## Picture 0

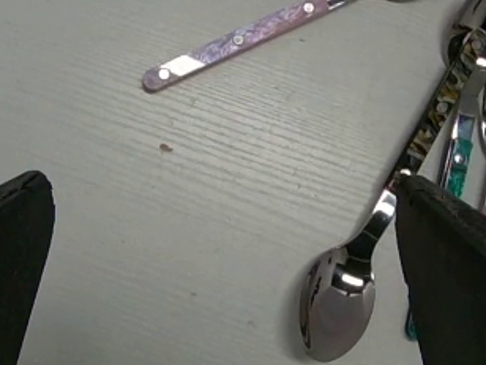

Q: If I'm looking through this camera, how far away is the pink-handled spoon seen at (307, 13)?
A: 352 millimeters
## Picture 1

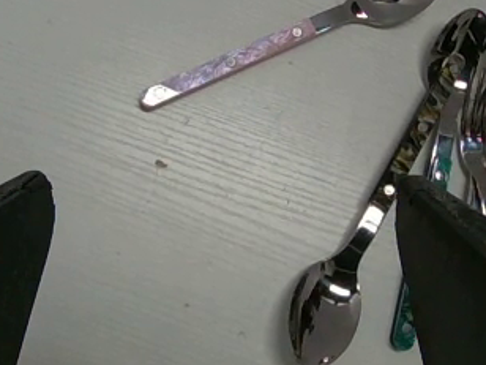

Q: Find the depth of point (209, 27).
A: 370 millimeters
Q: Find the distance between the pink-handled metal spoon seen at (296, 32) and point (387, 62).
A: 63 millimeters
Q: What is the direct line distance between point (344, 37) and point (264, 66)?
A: 57 millimeters
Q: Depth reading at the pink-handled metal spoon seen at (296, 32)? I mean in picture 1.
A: 374 millimeters
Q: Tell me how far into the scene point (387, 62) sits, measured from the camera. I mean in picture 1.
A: 389 millimeters
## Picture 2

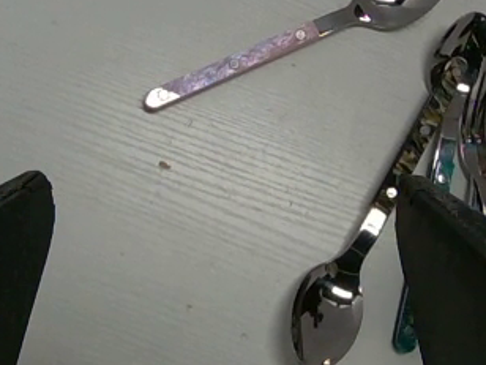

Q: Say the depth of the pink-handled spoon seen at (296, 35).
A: 373 millimeters
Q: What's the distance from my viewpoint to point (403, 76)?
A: 391 millimeters
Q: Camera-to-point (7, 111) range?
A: 344 millimeters
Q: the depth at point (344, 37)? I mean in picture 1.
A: 386 millimeters
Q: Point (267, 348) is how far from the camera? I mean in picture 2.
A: 352 millimeters
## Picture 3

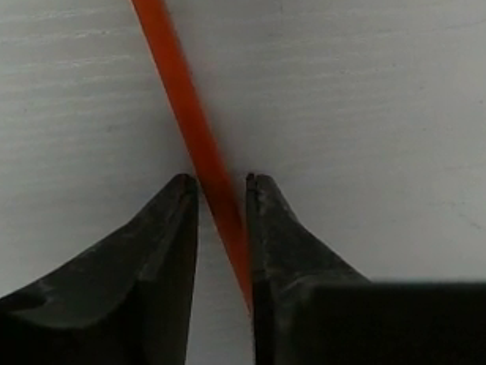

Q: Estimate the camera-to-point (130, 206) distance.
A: 153 millimeters
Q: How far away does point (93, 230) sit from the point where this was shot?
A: 154 millimeters
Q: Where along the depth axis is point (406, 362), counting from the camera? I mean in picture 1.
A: 365 millimeters
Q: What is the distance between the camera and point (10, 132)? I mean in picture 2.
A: 342 millimeters
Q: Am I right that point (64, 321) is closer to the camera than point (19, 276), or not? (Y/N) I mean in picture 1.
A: N
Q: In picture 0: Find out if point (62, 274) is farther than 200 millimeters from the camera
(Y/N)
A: Y
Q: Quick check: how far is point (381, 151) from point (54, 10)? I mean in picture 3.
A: 83 millimeters
